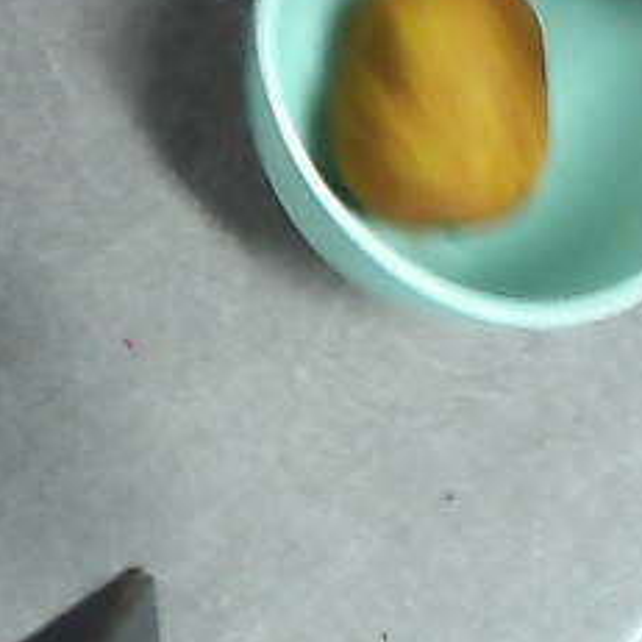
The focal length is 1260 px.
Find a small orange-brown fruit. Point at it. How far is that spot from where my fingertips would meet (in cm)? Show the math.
Where the fingertips would meet: at (470, 599), depth ≈ 12.3 cm
Small orange-brown fruit: at (443, 101), depth ≈ 32.1 cm
Ahead = object depth − fingertip depth = 32.1 − 12.3 = 19.8 cm
Right of the fingertips ≈ -0.5 cm
Down from the fingertips ≈ -7.9 cm
Distance = √(ahead² + right² + down²) = √(19.8² + (-0.5)² + (-7.9)²) = 21.3 cm
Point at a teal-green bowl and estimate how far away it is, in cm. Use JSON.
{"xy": [610, 226], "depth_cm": 35.4}
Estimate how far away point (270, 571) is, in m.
0.311
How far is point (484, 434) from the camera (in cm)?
34.8
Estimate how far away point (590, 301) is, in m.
0.320
